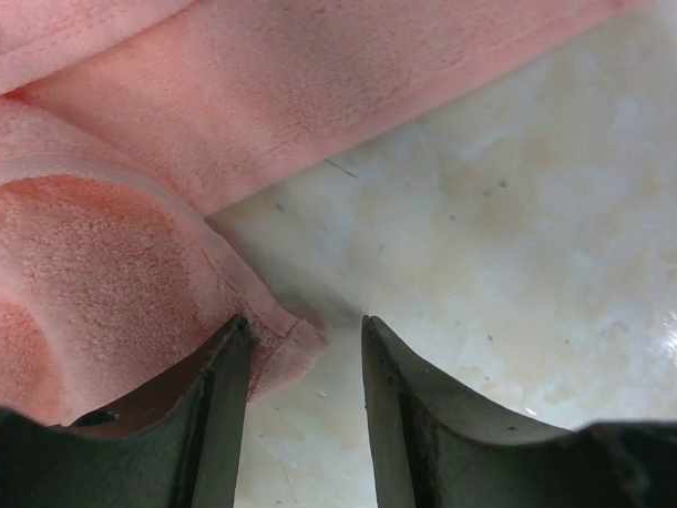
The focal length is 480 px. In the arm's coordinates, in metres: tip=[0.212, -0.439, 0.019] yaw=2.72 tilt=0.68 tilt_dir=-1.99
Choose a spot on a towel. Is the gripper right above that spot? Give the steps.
Towel: pixel (50, 127)
Spot straight below the gripper: (305, 328)
Error right in the picture ~ -0.062 m
Error up in the picture ~ 0.058 m
Picture right, in the arm's axes = (cos(yaw), sin(yaw)) = (cos(2.72), sin(2.72)) = (-0.912, 0.409)
Picture up, in the arm's axes = (-sin(yaw), cos(yaw)) = (-0.409, -0.912)
Move = error right * picture right + error up * picture up = -0.062 * (-0.912, 0.409) + 0.058 * (-0.409, -0.912) = (0.033, -0.078) m
Goal = tip + move = (0.212, -0.439) + (0.033, -0.078) = (0.245, -0.517) m
Distance to move = sqrt(0.033**2 + (-0.078)**2) = 0.085 m
Lined up (within 0.02 m)? 0.085 >= 0.02, so no
